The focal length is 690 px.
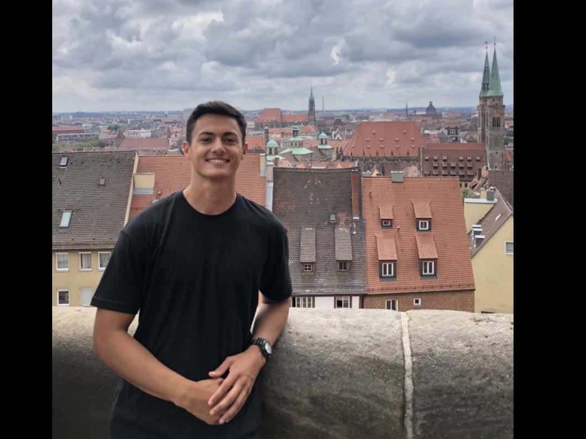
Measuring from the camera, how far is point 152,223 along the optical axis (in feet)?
4.00

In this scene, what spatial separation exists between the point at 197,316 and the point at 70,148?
18.5 meters

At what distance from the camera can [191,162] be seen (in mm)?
1310

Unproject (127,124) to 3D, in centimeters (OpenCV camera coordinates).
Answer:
(-484, -278, 2013)

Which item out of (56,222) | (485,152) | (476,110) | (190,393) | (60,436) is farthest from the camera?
(476,110)

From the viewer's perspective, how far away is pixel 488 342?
1355mm

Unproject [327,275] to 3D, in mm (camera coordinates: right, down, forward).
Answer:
(754, 1228, 15114)

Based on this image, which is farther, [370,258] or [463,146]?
[463,146]

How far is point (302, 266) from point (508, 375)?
1383cm

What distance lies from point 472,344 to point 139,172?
50.6 feet

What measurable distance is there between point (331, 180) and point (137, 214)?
50.9 ft

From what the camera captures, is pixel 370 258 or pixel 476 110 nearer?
pixel 370 258

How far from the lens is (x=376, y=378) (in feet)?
4.42

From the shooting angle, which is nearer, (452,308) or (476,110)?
(452,308)

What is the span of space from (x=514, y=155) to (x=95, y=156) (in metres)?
16.3

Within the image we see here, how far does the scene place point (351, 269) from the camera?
50.0 feet

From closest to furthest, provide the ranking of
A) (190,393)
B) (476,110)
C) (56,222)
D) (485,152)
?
(190,393), (56,222), (485,152), (476,110)

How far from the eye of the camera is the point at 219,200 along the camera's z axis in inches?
50.3

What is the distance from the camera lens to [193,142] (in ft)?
4.27

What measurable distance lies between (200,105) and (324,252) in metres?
14.3

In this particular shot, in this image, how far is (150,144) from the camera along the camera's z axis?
48.5m

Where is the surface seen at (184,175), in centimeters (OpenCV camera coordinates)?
(-247, -99, 1566)

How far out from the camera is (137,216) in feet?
4.08
